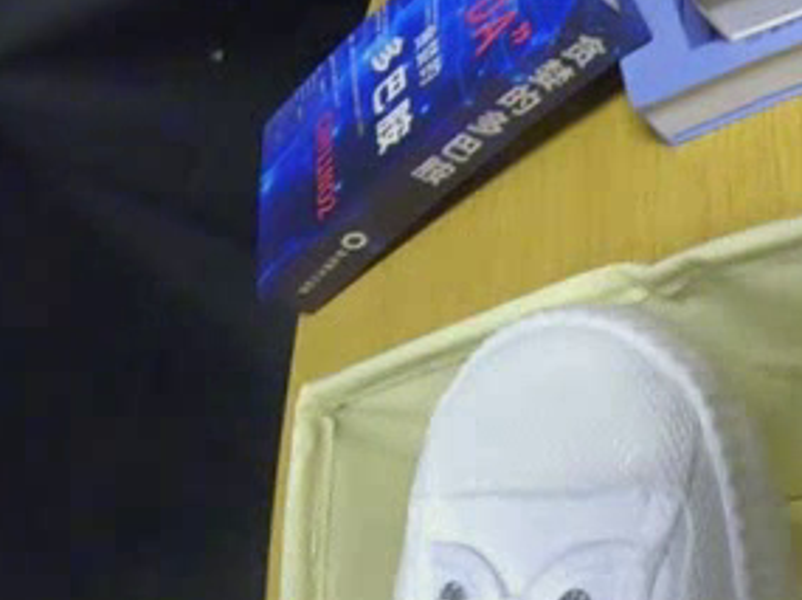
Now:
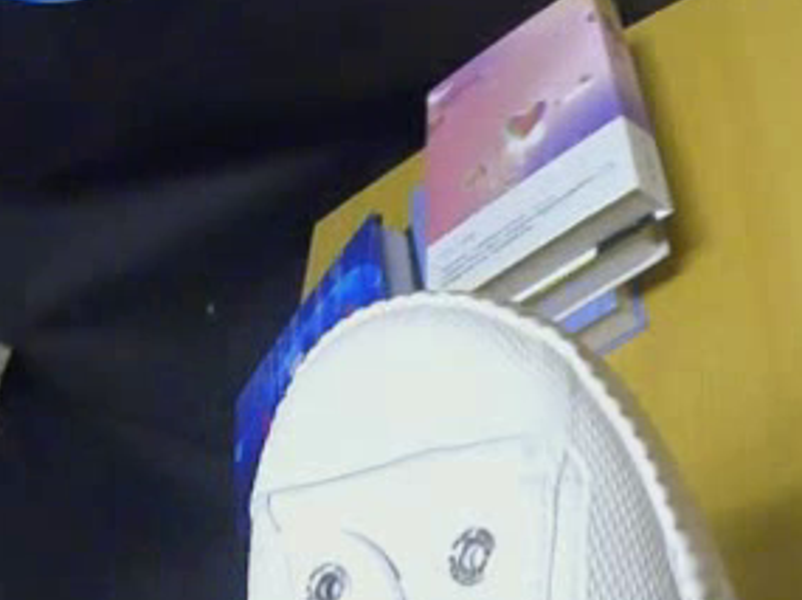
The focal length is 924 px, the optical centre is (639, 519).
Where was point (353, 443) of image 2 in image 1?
moved
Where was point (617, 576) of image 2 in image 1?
moved
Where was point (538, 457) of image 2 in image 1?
moved
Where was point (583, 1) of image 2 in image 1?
out of view
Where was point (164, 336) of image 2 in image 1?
[155, 91]
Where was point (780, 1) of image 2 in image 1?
out of view
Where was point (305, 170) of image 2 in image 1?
out of view
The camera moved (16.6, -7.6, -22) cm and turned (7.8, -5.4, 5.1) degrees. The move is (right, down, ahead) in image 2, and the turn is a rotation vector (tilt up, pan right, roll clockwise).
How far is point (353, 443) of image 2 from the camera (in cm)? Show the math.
In image 1: it moved, so can't triangulate
Depth by eye ≈ 15.1 cm
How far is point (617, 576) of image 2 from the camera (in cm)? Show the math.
In image 1: it moved, so can't triangulate
Depth by eye ≈ 13.2 cm
